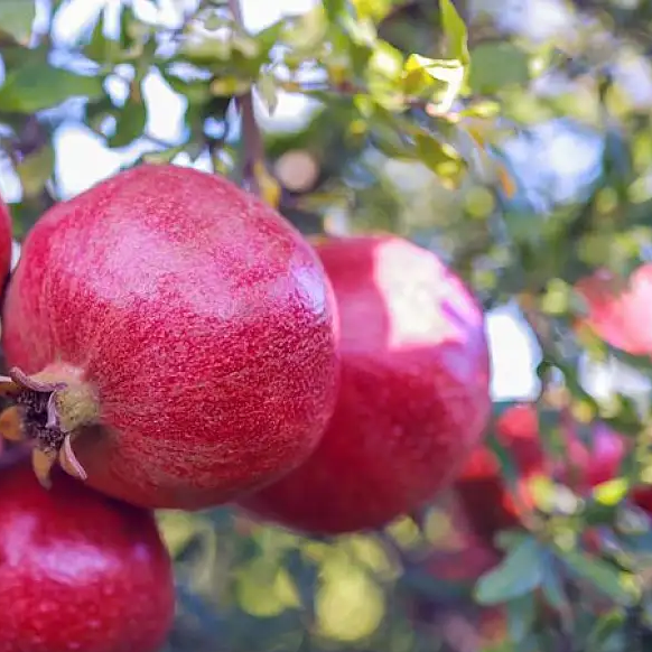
the green leaf at (39,89) z distance from camera: 52.8 centimeters.
distance from camera to the point at (22,316): 46.3 centimeters.
closer to camera (the pomegranate at (168,340) vs the blurred pomegranate in background at (633,308)): The pomegranate.
